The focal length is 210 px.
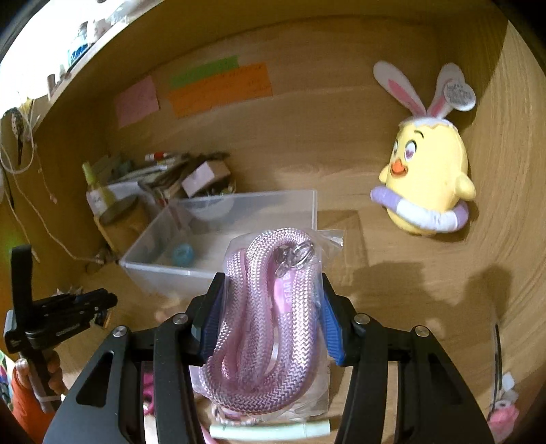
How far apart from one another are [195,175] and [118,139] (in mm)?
288

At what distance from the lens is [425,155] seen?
0.200 m

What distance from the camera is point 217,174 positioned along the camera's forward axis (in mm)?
364

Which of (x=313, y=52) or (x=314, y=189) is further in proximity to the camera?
(x=314, y=189)

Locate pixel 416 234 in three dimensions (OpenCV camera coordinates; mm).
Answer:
(233, 11, 276)

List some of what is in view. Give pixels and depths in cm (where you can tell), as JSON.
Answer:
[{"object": "bin", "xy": [218, 239], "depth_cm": 36.3}, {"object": "yellow chick plush", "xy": [426, 184], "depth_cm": 20.5}, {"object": "bagged pink rope", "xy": [266, 314]}]

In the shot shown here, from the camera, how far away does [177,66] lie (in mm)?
291

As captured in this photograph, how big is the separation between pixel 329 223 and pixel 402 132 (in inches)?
7.53

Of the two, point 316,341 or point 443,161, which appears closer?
point 316,341

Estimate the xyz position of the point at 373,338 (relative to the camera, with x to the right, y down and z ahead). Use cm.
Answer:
(3.8, 4.1, 6.3)

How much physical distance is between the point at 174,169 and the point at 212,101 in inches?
5.75

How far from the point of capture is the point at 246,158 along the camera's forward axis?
0.395 meters

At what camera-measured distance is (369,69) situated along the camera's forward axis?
0.801 ft

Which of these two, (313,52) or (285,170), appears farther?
(285,170)

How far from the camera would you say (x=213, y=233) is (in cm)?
37.9

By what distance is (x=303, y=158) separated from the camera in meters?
0.374

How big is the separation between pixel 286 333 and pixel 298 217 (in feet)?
0.790

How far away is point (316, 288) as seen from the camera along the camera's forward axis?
105mm
